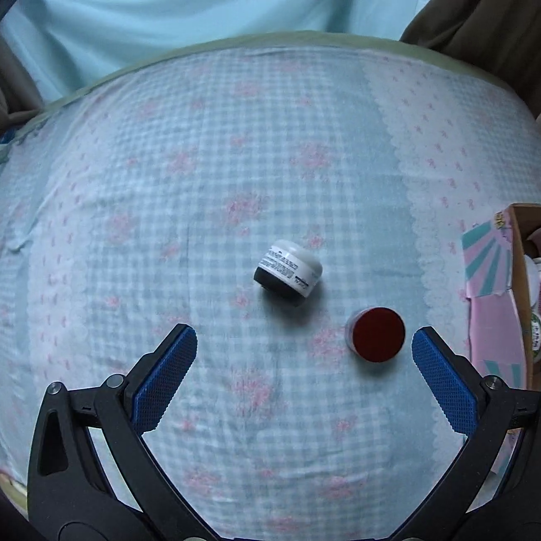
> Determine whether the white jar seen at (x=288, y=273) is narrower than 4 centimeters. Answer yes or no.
no
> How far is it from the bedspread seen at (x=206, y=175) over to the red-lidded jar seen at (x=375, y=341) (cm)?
25.1 centimeters
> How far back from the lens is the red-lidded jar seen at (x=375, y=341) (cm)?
20.9 centimeters
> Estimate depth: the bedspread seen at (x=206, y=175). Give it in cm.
27.3 centimeters
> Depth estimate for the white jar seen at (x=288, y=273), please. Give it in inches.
8.1 inches
